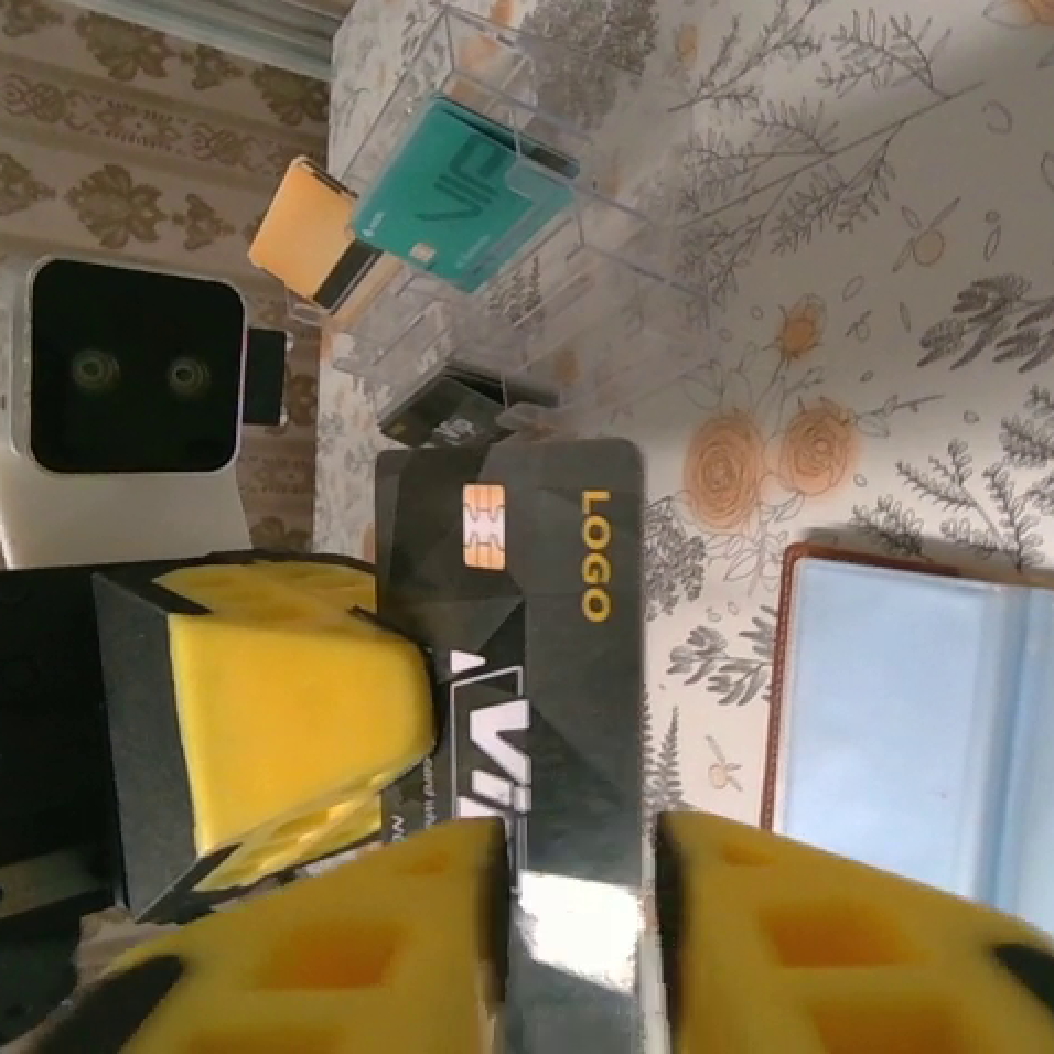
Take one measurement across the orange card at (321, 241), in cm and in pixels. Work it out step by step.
Real span ≈ 4.9 cm
Edge pixels: (270, 203), (364, 273)
Apparent span = sqrt((364 - 270)^2 + (273 - 203)^2) = 117 px
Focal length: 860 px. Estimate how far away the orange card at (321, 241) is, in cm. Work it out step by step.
Depth = focal length * real span / apparent span = 860 * 4.9 / 117 = 36.0 cm
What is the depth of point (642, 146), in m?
0.341
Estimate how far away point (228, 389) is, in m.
0.186
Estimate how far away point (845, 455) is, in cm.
25.3
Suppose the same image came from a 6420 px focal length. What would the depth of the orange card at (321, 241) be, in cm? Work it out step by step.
Depth = focal length * real span / apparent span = 6420 * 4.9 / 117 = 268.9 cm
